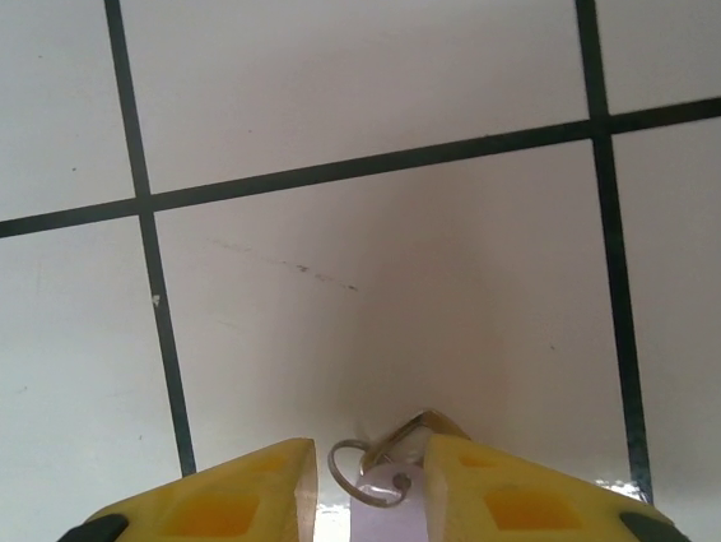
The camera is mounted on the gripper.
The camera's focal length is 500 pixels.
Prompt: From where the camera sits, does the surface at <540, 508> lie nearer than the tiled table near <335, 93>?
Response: yes

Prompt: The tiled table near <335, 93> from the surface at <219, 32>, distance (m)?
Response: 0.030 m

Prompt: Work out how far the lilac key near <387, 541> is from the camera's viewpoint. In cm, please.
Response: 11.2 cm

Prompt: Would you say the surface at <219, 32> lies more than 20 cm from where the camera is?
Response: no

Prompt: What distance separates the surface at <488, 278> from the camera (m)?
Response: 0.105 m

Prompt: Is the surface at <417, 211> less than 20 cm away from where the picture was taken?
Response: yes

